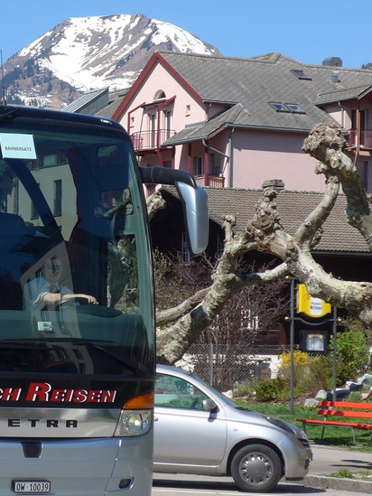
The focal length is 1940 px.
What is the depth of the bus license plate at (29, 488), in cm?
1492.9
